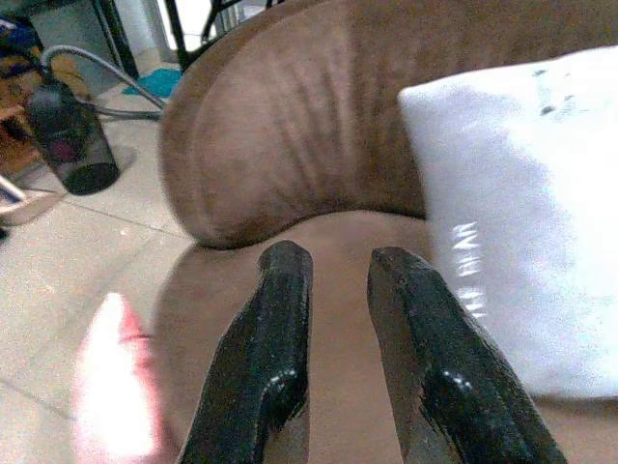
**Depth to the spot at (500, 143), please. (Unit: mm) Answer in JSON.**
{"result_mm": 417}

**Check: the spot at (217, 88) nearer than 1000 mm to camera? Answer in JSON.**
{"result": true}

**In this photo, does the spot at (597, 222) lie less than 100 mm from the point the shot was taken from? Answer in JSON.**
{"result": false}

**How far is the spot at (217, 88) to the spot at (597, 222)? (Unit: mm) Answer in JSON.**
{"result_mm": 464}

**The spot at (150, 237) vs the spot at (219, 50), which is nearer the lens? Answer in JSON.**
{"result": "spot at (219, 50)"}

